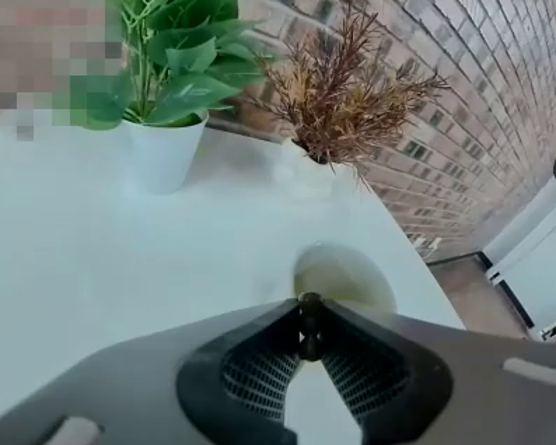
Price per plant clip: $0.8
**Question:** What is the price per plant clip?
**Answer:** Each plant clip costs $0.8.

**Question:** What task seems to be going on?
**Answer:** The gripper seems to be reaching for or handling a pale round object on the table.

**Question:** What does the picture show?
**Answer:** A dark gripper reaches over a white table toward a pale round object, with two potted plants and a brick wall behind.

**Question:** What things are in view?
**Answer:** A green plant in a white pot, a brown dried-looking plant in a white pot, a pale round object, a white table, a brick wall and a dark gripper.

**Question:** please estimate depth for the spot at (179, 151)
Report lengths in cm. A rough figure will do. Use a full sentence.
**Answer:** The camera is separated from the spot at (179, 151) by 21 cm.

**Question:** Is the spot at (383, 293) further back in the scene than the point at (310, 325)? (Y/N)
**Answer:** Y

